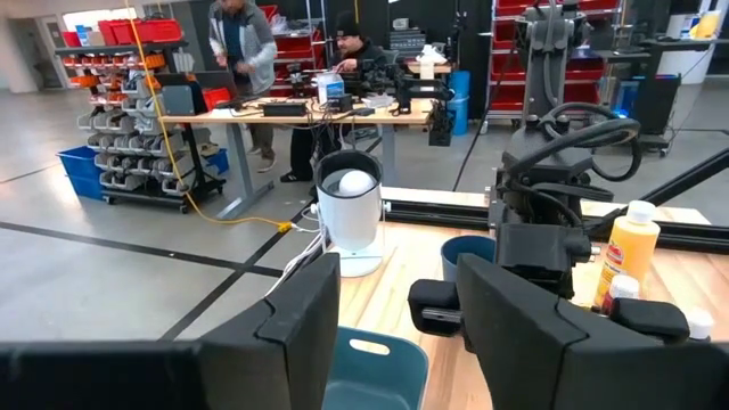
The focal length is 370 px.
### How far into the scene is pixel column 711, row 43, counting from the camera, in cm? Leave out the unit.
298

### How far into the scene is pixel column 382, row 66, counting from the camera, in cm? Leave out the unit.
216

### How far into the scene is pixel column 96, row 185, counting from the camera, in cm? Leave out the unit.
315

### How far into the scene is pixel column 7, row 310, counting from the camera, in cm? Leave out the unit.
191

